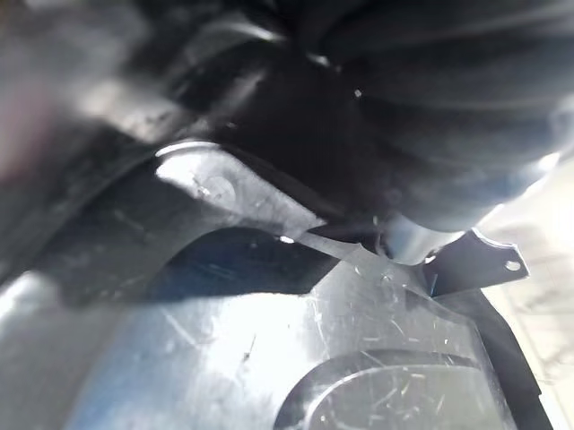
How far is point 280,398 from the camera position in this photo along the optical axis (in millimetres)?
84

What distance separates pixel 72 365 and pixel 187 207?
5.3cm

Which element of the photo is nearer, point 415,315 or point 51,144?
point 51,144

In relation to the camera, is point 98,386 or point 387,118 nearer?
point 98,386

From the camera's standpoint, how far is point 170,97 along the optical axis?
10.0 centimetres

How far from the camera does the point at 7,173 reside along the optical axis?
9.2 cm

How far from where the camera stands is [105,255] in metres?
0.077

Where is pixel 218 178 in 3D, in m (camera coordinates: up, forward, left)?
(0.020, 0.106, 0.029)

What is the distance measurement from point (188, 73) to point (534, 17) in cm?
9.7

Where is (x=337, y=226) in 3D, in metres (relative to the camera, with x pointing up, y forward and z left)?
(0.003, 0.131, -0.020)

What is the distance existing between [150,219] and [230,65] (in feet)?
0.208

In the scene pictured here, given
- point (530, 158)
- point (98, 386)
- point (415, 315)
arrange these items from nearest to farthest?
point (98, 386) → point (530, 158) → point (415, 315)

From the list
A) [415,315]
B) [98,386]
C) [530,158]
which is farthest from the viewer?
[415,315]

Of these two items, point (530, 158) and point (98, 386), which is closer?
point (98, 386)

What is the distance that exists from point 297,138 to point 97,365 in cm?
9.9

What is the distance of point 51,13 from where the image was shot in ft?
0.314

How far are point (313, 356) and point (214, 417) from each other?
1.44 inches

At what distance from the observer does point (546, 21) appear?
2.49 inches

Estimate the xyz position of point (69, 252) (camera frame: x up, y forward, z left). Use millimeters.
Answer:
(-5, 72, 58)

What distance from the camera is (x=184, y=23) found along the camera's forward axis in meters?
0.090

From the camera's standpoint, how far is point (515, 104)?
75mm

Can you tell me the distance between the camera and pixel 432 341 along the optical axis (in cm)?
14.7

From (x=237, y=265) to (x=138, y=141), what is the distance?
0.178 feet
